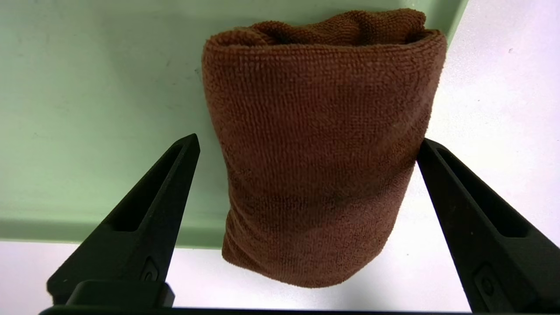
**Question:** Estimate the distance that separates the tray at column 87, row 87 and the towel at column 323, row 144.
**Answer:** 0.122 m

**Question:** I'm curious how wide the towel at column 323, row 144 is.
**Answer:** 0.074 m

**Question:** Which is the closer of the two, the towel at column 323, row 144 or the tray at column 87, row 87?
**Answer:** the towel

